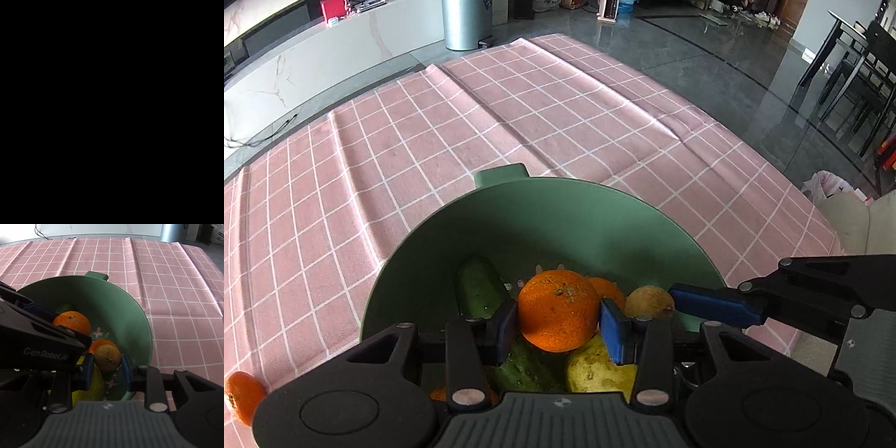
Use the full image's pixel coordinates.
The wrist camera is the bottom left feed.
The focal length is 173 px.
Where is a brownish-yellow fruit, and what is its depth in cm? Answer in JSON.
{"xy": [108, 357], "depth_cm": 14.1}
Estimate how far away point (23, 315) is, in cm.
9.5
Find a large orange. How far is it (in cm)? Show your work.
Position in the image: (72, 322)
Opposite edges: (57, 315), (91, 326)
Size in pixels = √((91 - 57)² + (326 - 315)²) = 36 px
Actual size ≈ 3.7 cm
Depth = focal length · actual size / size in pixels = 173 · 3.7 / 36 = 17.8 cm
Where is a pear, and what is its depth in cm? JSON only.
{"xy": [96, 386], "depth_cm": 15.6}
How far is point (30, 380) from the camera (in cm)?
7.6
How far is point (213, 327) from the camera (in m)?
0.272
